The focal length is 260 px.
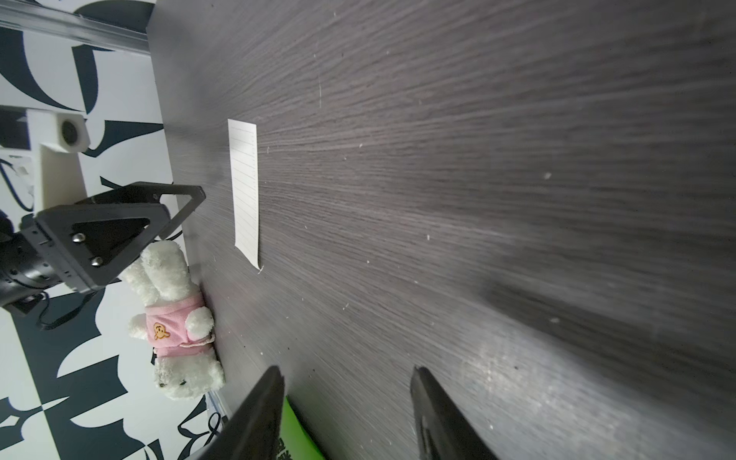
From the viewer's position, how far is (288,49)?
0.18 m

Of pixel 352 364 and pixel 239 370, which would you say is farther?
pixel 239 370

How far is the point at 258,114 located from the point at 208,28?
0.14 meters

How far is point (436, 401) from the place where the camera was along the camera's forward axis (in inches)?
2.78

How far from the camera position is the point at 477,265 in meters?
0.11

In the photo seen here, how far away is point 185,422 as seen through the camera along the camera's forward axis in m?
0.73

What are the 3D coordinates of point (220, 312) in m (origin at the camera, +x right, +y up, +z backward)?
(-0.237, -0.133, -0.458)

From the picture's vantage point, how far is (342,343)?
0.19 m

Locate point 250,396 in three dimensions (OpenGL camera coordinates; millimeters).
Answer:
(-32, -48, -80)

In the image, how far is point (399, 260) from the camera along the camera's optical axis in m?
0.14

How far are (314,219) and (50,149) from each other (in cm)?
22.6

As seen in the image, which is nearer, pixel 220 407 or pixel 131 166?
pixel 131 166

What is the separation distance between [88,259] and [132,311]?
0.54 meters

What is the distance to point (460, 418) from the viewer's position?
0.07m

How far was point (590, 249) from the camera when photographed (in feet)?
0.26

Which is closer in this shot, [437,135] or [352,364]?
[437,135]

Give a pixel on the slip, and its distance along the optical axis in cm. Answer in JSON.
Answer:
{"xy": [245, 191], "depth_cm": 27.7}
